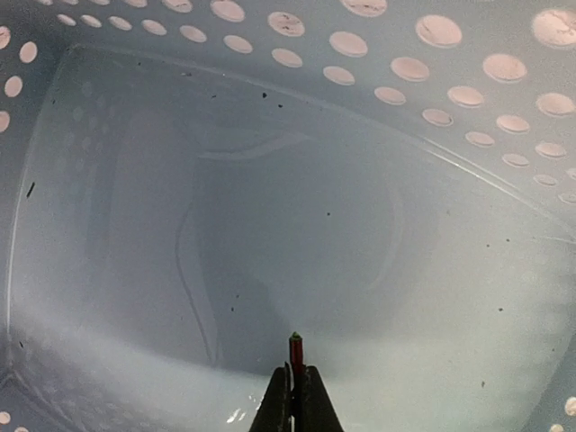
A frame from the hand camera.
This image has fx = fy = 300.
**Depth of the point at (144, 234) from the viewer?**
10.0 centimeters.

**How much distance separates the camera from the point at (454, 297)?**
9.8 centimeters.

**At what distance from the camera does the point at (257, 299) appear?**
10.0 centimeters.

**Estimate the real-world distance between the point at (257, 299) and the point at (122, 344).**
6.1 centimeters.

